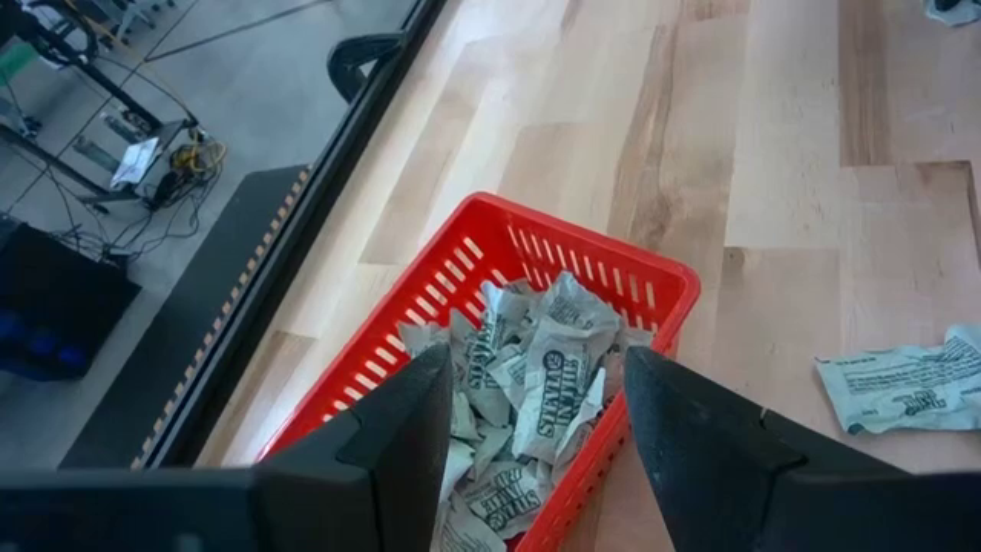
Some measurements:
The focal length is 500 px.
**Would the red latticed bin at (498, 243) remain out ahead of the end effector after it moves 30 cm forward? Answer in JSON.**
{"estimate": false}

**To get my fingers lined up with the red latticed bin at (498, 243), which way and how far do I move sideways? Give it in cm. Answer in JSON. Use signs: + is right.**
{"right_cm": -0.9}

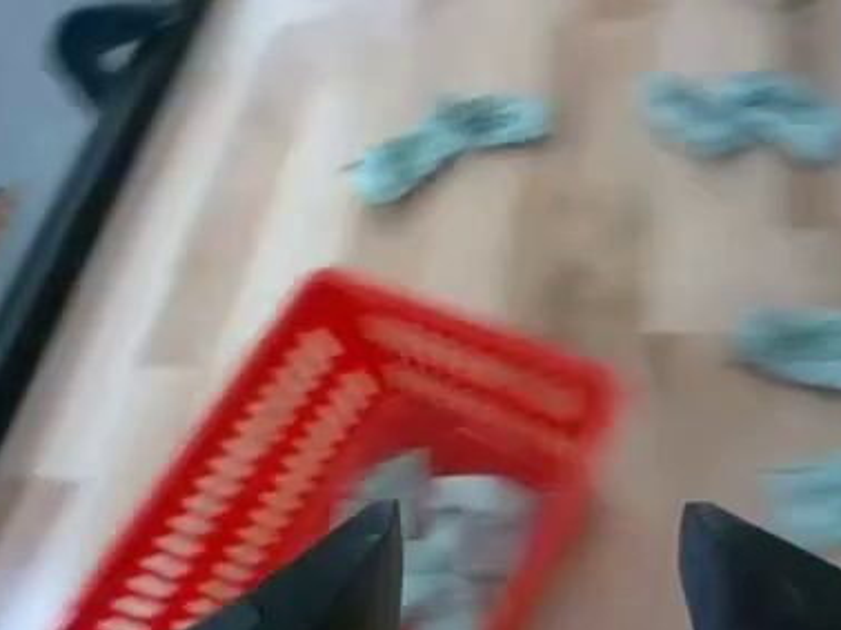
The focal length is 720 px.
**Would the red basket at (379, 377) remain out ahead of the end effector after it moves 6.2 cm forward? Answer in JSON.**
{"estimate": true}

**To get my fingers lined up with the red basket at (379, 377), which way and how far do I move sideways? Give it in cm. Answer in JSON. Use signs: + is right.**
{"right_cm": -4.6}

